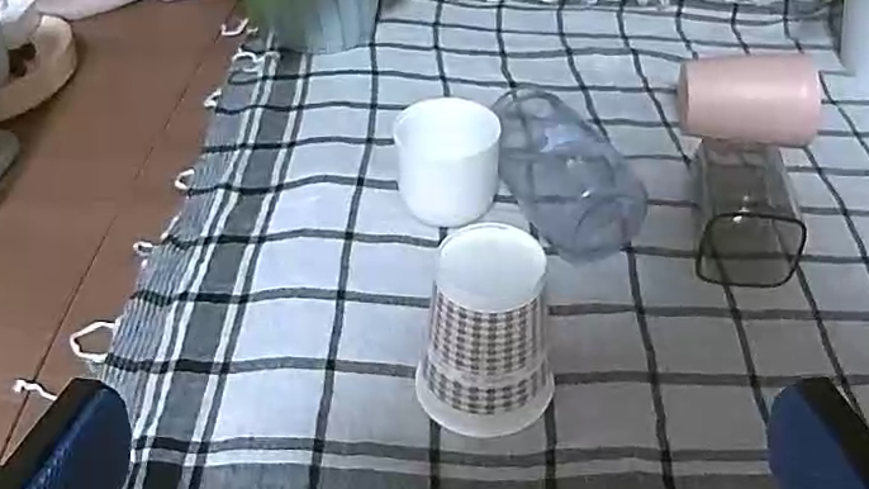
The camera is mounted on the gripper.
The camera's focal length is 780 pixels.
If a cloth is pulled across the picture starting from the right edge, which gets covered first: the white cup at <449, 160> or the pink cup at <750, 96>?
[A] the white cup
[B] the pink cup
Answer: B
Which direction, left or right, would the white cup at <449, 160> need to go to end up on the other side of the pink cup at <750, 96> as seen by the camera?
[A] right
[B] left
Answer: A
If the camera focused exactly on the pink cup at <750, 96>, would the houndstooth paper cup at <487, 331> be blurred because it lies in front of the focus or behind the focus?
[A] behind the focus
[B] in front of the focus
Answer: B
